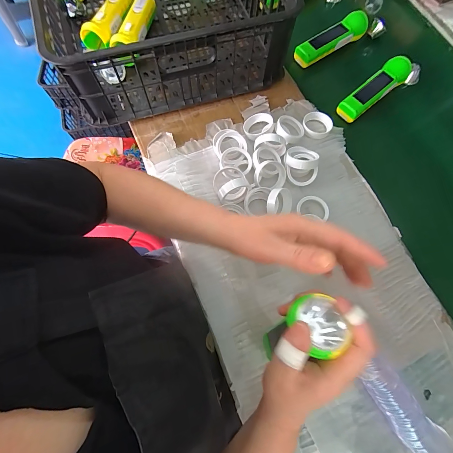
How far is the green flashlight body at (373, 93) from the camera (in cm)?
47.9
